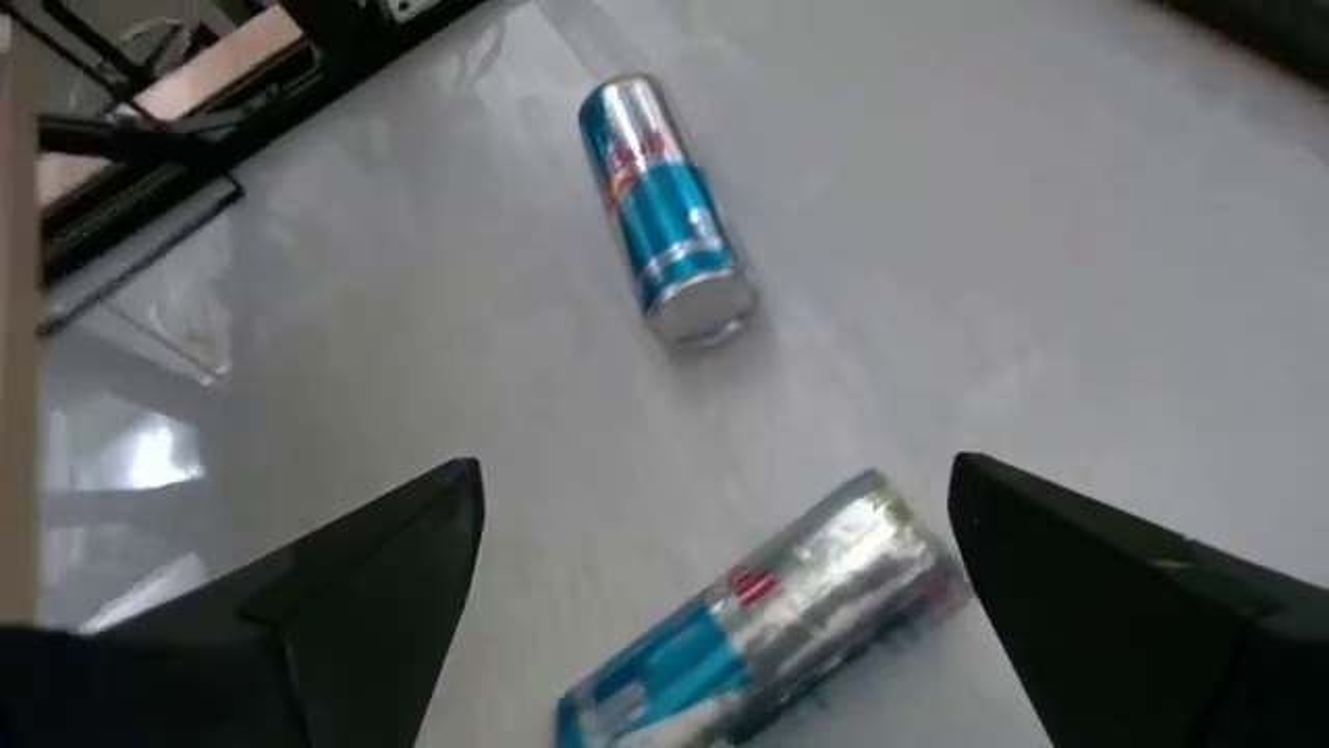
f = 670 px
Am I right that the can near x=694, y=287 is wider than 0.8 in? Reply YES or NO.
YES
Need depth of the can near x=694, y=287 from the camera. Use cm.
26.7 cm
